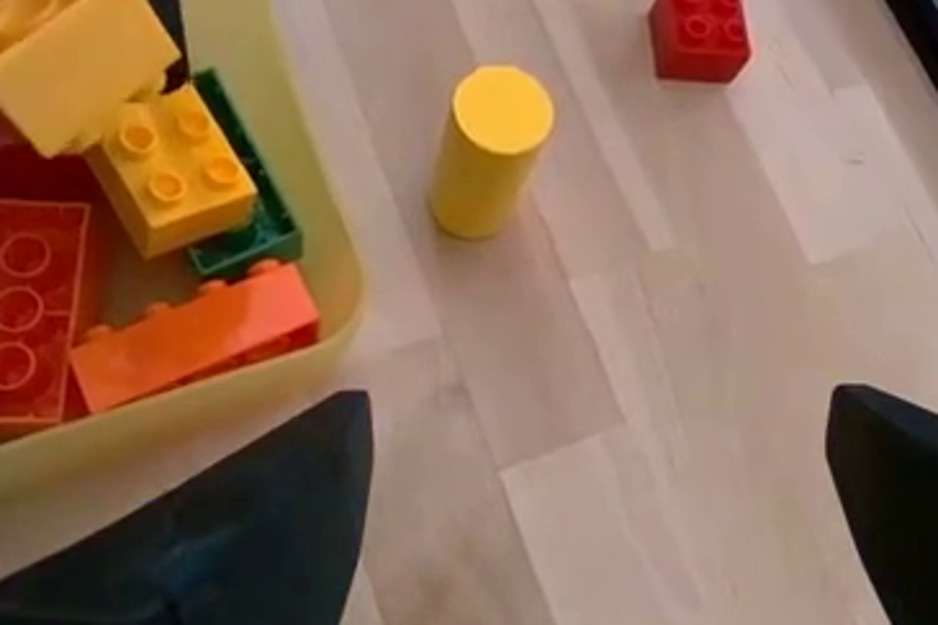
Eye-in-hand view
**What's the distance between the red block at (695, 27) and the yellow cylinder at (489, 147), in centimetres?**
~12.7 cm

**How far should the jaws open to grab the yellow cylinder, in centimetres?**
~3.0 cm

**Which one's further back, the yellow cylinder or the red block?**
the red block

